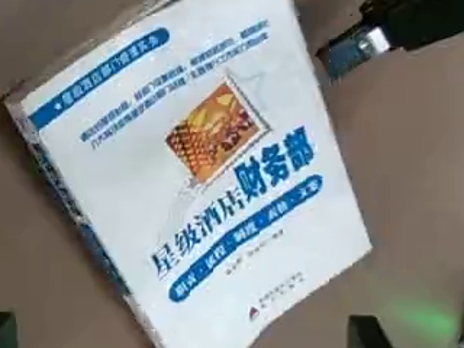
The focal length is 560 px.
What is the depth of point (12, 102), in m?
0.27
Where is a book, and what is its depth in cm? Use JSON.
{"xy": [181, 139], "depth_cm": 32.9}
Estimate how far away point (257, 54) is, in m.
0.34
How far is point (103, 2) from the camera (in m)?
0.32
